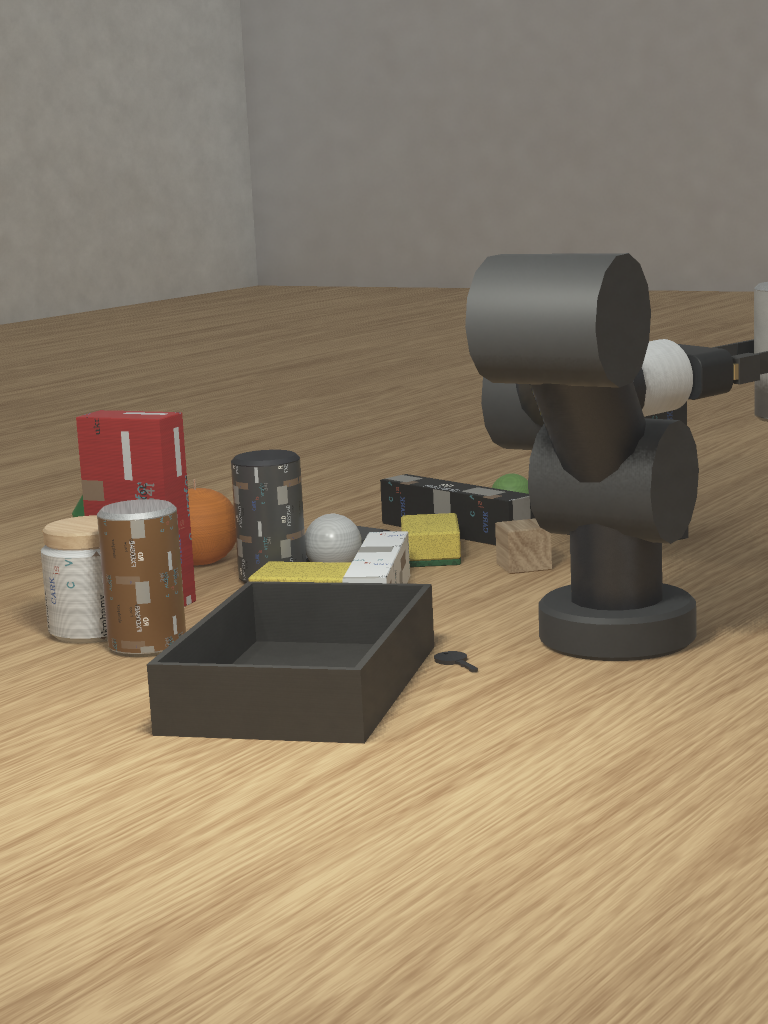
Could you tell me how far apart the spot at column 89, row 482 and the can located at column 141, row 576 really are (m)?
0.19
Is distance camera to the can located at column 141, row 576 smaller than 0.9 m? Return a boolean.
False
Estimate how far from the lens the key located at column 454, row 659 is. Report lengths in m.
1.39
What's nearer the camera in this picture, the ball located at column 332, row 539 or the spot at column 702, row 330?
ball located at column 332, row 539
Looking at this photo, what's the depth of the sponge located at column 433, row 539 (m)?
1.69
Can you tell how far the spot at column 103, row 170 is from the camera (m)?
4.57
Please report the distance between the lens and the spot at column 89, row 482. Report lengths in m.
1.59
